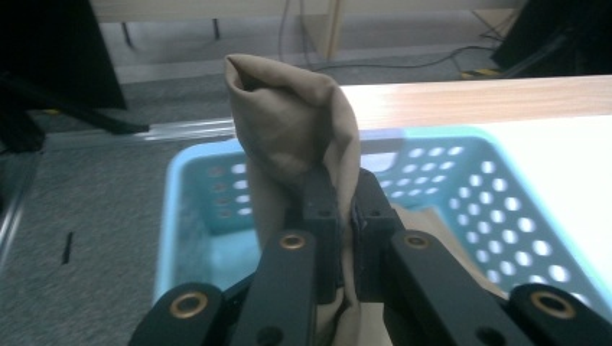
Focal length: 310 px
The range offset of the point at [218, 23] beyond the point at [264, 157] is 1527 mm.
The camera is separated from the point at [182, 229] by 166 mm.
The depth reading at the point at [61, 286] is 819 mm.
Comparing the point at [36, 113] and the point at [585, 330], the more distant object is the point at [36, 113].
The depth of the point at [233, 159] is 192 mm.
